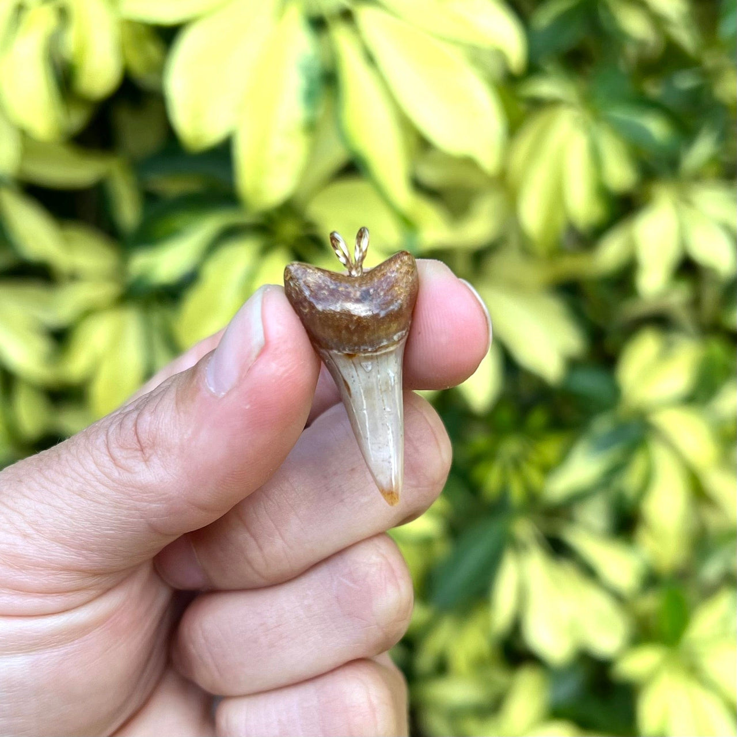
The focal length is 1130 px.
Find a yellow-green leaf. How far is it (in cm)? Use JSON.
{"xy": [278, 114], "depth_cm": 38.6}
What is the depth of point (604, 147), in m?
0.490
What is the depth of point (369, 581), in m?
0.412
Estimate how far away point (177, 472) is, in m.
0.348
